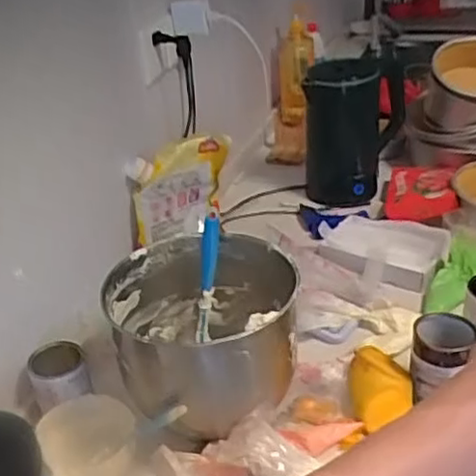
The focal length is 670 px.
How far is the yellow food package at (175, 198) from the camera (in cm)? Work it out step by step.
Endpoints: (228, 137), (135, 247)
Physical size ≈ 24.2 cm
Size in the image = √((228 - 135)² + (247 - 137)²) = 144 px
Depth = focal length × physical size / size in the image = 670 × 24.2 / 144 = 112.6 cm
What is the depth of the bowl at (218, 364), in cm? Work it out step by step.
Endpoints: (199, 234), (199, 438)
Physical size ≈ 24.9 cm
Size in the image = 438 - 234 = 204 px
Depth = focal length × physical size / size in the image = 670 × 24.9 / 204 = 81.8 cm
